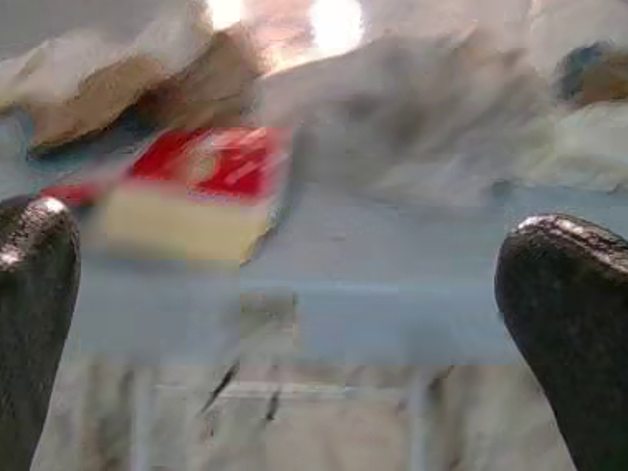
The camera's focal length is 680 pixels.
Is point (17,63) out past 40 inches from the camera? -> No.
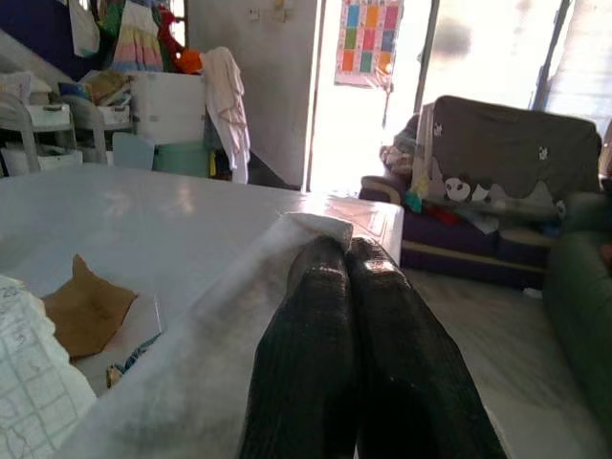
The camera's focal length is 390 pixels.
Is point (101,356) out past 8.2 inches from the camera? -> Yes.
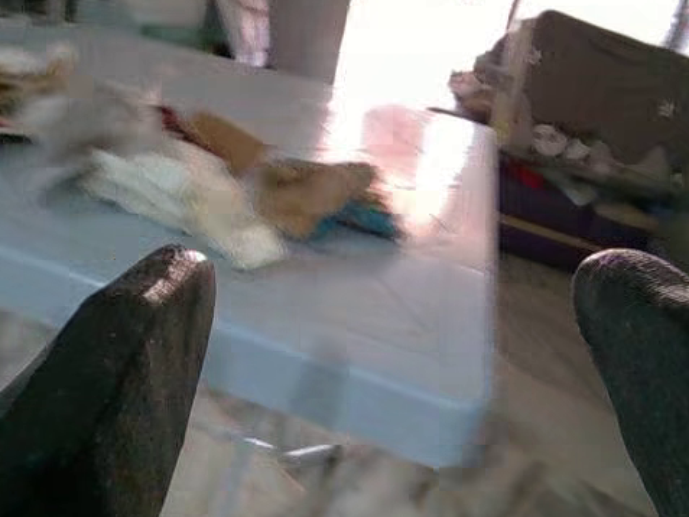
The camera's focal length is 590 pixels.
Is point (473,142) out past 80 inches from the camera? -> No.
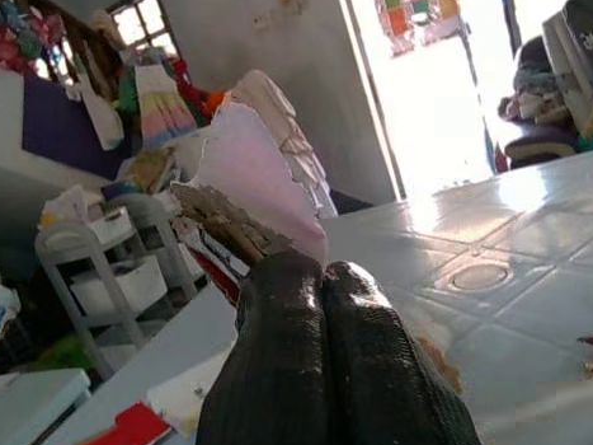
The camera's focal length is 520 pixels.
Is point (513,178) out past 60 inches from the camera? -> No.
